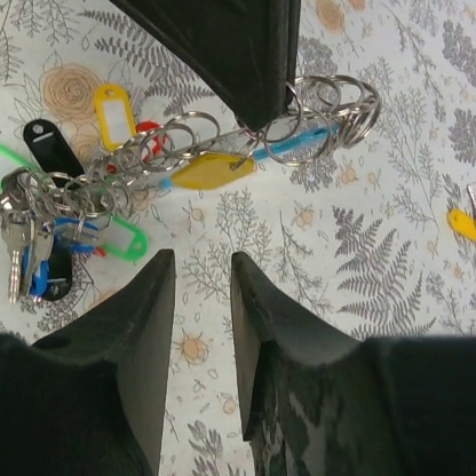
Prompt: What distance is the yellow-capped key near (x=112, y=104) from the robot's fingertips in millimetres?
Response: ~174 millimetres.

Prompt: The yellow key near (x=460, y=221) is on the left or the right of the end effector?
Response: Right.

